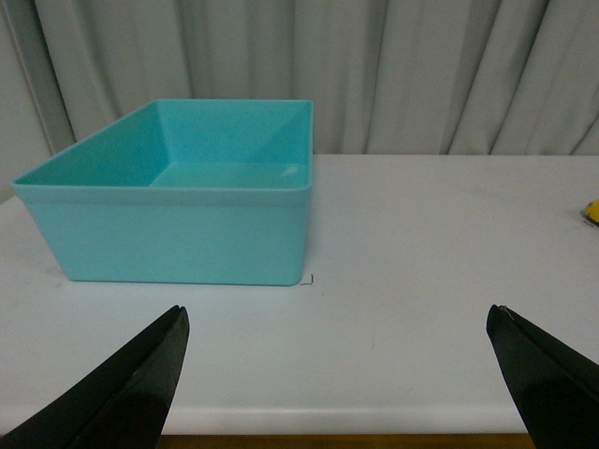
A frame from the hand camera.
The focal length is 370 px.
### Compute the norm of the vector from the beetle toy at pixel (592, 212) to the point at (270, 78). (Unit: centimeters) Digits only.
49.0

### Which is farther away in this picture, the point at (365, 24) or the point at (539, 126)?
point at (539, 126)

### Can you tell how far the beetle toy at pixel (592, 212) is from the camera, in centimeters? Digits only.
48.5

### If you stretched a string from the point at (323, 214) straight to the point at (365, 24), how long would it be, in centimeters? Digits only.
27.9

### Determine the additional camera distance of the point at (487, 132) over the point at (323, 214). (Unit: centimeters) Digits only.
13.1

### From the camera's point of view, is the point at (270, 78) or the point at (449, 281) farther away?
point at (270, 78)

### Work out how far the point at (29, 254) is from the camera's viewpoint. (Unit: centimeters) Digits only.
40.5

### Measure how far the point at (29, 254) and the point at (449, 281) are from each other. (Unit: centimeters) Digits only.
44.8

